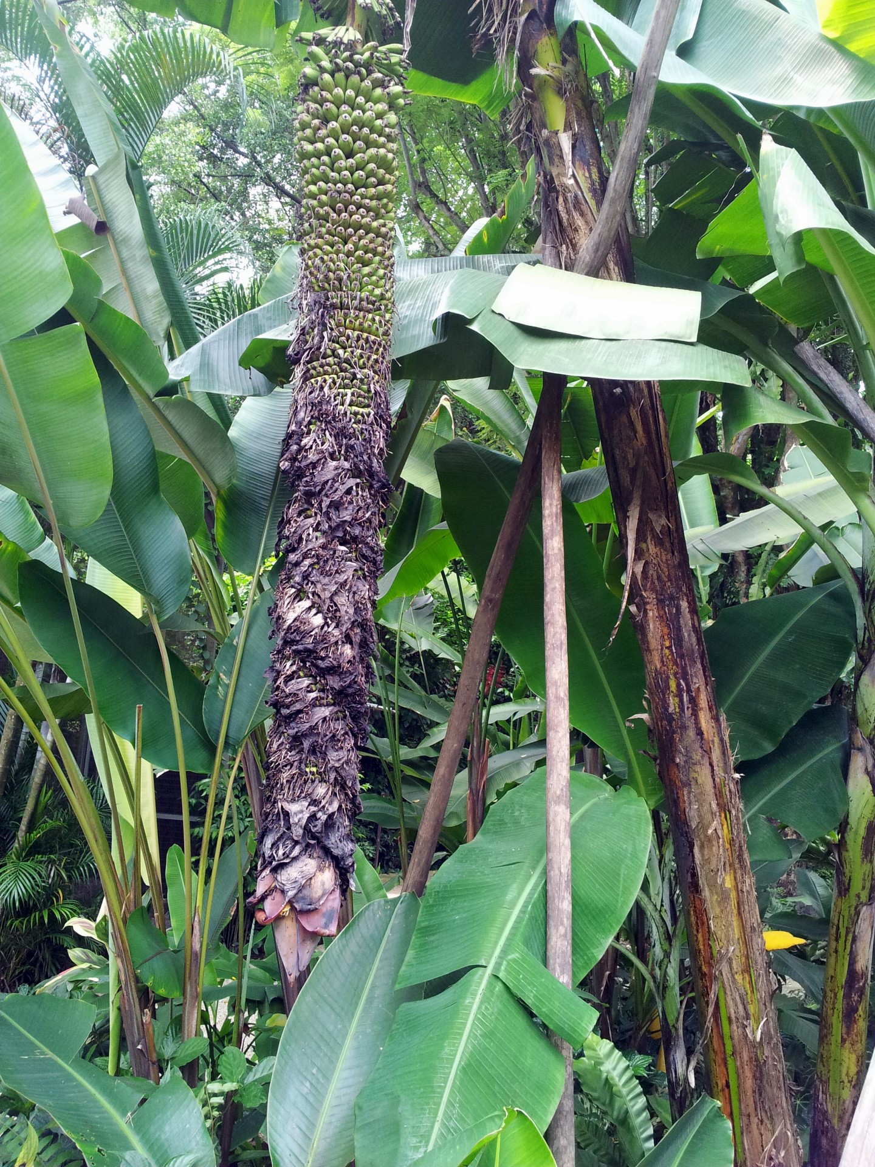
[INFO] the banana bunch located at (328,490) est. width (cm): 17
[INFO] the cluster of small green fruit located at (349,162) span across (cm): 17
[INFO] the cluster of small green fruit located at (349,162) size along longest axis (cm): 52
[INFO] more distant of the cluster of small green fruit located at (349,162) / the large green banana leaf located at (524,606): large green banana leaf
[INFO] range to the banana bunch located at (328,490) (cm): 146
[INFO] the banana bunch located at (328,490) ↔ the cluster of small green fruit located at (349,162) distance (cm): 57
